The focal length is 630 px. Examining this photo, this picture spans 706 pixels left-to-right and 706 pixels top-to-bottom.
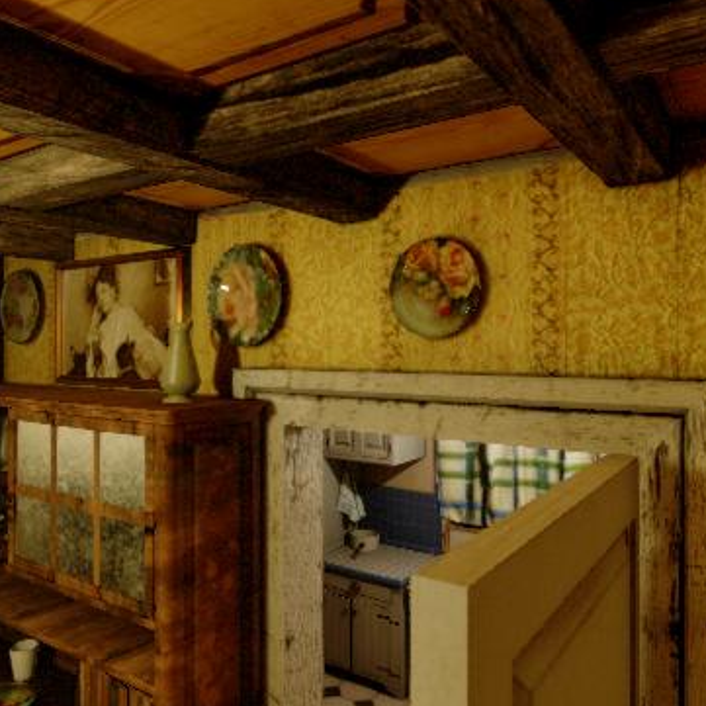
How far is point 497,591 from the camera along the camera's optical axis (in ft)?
2.54

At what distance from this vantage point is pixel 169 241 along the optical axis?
2.44 metres

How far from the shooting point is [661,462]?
151cm

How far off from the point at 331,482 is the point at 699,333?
3.67 m

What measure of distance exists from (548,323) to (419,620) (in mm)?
1129

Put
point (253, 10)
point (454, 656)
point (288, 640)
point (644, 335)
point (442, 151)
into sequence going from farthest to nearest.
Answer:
point (288, 640) → point (442, 151) → point (644, 335) → point (253, 10) → point (454, 656)

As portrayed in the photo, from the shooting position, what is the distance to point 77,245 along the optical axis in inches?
116

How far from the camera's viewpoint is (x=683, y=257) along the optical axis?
1.51m

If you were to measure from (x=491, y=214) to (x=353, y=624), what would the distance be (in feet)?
11.7

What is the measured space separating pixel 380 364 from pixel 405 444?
2.68 m

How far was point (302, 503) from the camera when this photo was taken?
2.27 meters

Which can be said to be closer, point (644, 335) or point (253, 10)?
point (253, 10)

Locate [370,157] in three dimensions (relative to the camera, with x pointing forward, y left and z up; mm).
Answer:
(1759, -50, 553)

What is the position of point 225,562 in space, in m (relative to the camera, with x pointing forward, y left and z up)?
(2.09, 0.42, -0.69)

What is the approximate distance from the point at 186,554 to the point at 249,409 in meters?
0.50

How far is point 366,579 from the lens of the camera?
436cm

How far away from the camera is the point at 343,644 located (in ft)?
14.7

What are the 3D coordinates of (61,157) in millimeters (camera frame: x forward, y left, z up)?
(1621, 755, 509)

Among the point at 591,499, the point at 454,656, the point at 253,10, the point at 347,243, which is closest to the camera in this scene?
the point at 454,656

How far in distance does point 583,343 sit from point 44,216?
166 cm

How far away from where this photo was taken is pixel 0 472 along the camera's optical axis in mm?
2795

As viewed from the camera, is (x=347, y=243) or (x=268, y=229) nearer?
(x=347, y=243)

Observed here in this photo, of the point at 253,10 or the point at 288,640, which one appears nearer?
the point at 253,10
